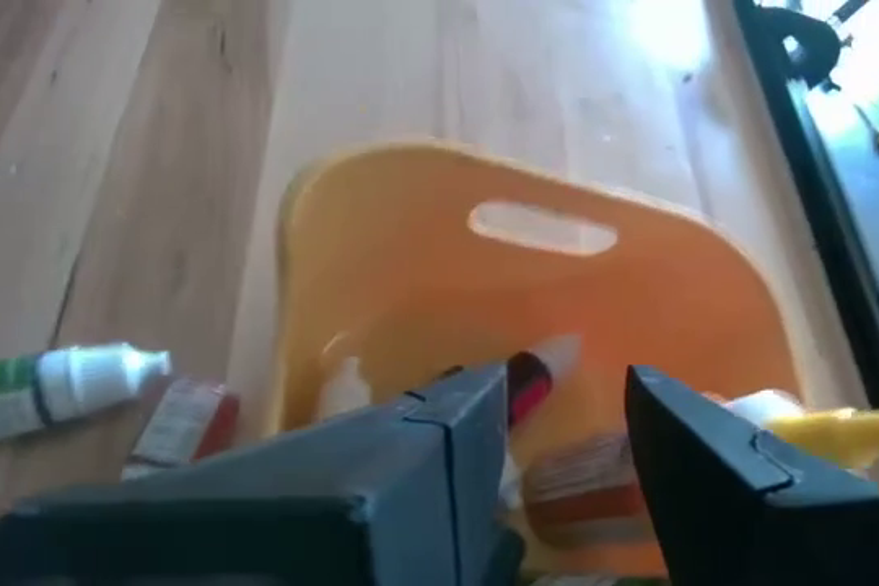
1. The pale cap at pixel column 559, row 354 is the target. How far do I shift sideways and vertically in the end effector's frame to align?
right 0.3 cm, down 3.3 cm
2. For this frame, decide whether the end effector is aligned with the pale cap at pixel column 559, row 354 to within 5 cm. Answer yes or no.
yes
